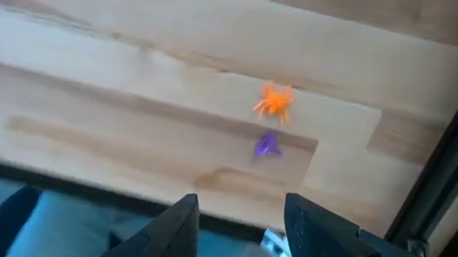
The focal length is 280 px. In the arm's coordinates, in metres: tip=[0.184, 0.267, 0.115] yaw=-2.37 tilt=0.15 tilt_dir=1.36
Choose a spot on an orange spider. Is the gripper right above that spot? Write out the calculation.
Orange spider: pixel (276, 100)
Where the gripper would land: (252, 110)
Gap right in the picture ≈ 0.018 m
Gap up in the picture ≈ 0.009 m
Picture right, in the arm's axes = (cos(yaw), sin(yaw)) = (cos(-2.37), sin(-2.37)) = (-0.717, -0.697)
Picture up, in the arm's axes = (-sin(yaw), cos(yaw)) = (0.697, -0.717)
Move = gap right × picture right + gap up × picture up = 0.018 × (-0.717, -0.697) + 0.009 × (0.697, -0.717) = (-0.007, -0.019) m
Goal = tip + move = (0.184, 0.267) + (-0.007, -0.019) = (0.177, 0.248) m
Distance to move = √((-0.007)² + (-0.019)²) = 0.02025 m
Lined up (within 0.02 m)? 0.02025 ≥ 0.02, so no
